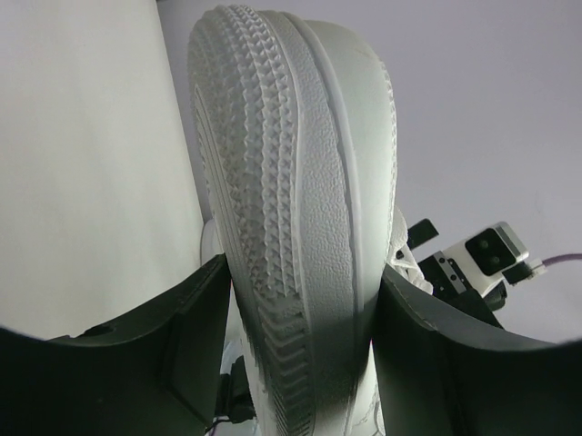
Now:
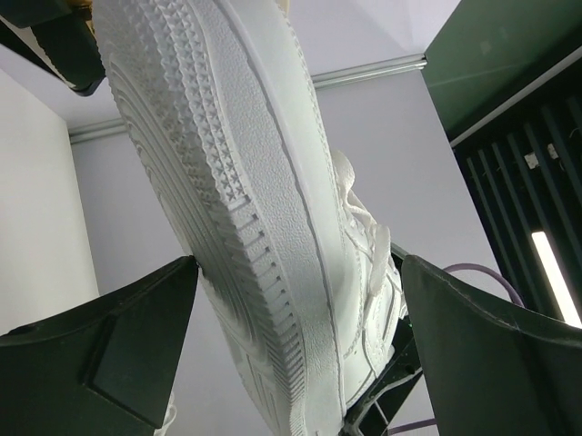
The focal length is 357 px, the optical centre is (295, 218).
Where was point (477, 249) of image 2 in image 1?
out of view
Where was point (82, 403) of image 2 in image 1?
on the gripper
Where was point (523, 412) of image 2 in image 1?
on the gripper
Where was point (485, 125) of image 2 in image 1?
out of view
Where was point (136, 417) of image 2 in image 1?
on the gripper
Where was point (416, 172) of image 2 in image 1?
[557, 55]
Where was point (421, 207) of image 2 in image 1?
[550, 101]
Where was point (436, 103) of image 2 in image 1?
out of view
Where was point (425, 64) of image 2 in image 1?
out of view
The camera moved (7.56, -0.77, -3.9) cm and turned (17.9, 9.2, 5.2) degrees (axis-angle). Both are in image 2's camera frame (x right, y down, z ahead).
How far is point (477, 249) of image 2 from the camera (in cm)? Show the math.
In image 1: out of view, so can't triangulate
Depth by eye ≈ 89.1 cm
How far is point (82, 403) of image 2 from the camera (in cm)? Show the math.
In image 1: it moves with the camera, so can't triangulate
Depth by eye ≈ 7.3 cm
